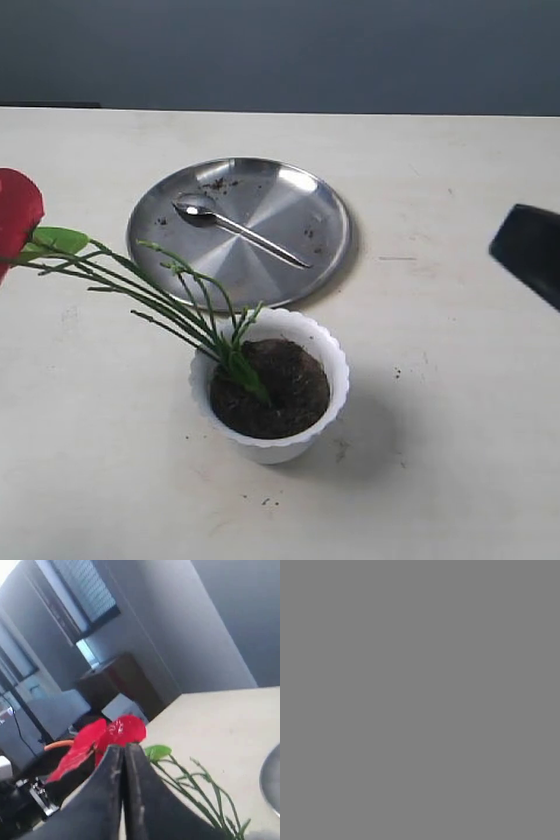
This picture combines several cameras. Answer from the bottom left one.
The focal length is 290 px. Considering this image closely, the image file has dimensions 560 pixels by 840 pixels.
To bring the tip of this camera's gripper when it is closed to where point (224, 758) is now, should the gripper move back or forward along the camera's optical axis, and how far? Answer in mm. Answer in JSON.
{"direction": "forward", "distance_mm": 545}

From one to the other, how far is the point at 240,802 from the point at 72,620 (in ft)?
5.969

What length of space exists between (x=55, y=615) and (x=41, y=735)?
2.796 ft

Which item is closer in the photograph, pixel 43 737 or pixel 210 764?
pixel 210 764

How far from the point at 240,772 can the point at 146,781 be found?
0.560 meters

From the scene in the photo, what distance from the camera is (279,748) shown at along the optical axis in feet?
1.859

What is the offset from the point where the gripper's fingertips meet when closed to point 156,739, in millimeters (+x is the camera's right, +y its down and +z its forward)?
(61, 103, 836)

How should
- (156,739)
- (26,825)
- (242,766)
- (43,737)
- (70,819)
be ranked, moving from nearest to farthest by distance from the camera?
(70,819) < (26,825) < (242,766) < (156,739) < (43,737)

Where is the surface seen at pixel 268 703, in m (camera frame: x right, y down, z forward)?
(0.330, 0.009, 0.763)

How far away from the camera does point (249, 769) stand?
1.937ft

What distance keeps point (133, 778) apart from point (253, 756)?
0.585m

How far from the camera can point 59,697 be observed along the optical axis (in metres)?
2.127

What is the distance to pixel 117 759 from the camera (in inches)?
3.94

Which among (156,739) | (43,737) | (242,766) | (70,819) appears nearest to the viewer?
(70,819)

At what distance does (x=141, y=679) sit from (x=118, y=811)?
85.36 inches

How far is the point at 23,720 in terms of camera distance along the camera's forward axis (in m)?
1.826

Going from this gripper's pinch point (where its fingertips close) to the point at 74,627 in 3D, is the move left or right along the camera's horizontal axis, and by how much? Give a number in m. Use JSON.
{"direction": "left", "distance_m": 0.463}

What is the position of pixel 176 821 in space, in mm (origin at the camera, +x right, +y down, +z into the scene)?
(8, 28, 68)

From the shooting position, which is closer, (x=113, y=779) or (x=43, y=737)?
(x=113, y=779)

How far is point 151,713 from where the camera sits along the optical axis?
222.9 cm

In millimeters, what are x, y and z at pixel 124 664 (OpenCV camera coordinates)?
(-122, -269, 2176)

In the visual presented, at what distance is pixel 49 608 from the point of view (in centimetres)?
199.5

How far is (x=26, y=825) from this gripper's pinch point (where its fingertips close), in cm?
41.2

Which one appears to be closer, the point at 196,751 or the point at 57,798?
the point at 57,798

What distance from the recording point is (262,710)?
750 mm

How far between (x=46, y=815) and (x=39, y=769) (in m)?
1.551

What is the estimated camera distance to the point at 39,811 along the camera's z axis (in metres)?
0.458
